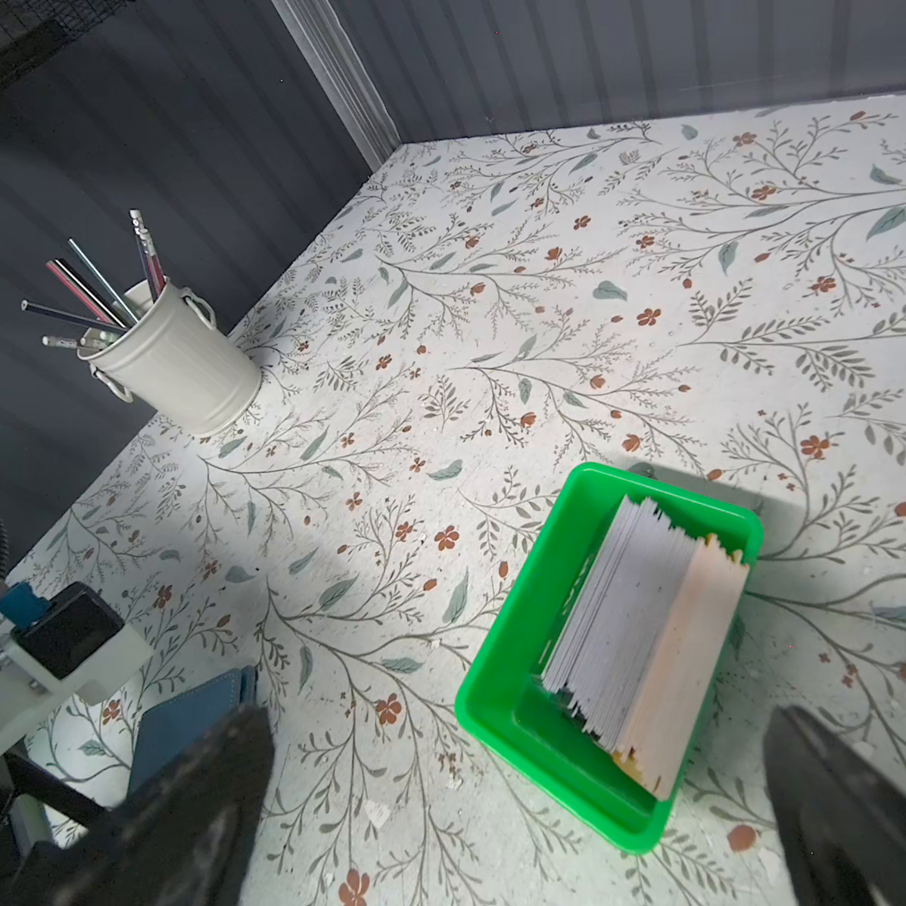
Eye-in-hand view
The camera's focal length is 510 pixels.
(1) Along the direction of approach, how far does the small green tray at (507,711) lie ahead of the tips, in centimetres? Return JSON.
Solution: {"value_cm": 9.4}
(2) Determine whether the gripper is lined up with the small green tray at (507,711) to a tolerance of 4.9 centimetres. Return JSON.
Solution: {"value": false}
